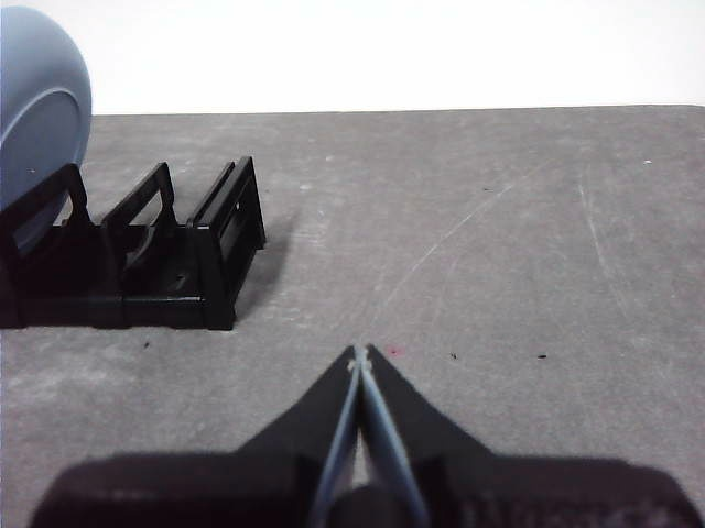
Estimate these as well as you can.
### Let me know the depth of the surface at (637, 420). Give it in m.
0.260 m

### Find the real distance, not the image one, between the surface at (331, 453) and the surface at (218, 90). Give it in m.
0.764 m

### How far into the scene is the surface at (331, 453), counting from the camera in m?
0.081 m

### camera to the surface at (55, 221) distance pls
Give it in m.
0.433 m

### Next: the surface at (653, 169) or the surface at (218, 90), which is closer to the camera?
the surface at (653, 169)

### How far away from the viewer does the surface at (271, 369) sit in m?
0.300 m

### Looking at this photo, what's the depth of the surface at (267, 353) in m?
0.312 m

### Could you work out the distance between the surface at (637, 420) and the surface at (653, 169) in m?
0.364 m

